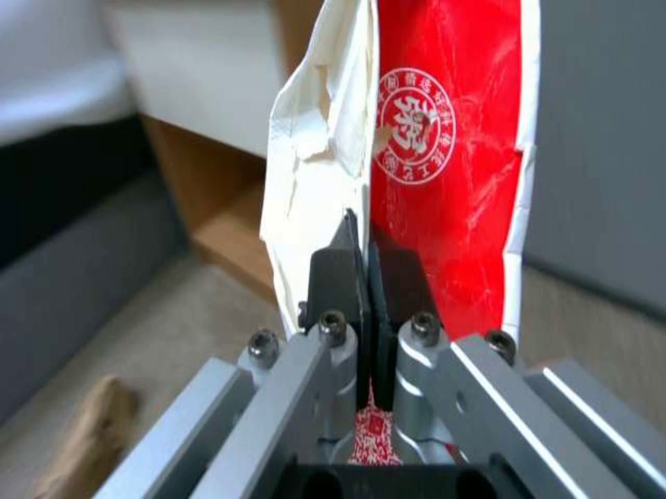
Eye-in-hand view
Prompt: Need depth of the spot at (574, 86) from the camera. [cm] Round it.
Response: It's about 43 cm away.

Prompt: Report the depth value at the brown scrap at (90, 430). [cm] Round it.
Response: 49 cm from the camera.

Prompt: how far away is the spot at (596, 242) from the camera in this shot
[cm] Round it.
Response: The depth is 50 cm.

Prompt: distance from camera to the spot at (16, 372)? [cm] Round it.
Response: 58 cm from the camera.

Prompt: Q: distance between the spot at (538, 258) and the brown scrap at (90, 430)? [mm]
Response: Estimated: 735 mm.

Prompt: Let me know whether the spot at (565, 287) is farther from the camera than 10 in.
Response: yes

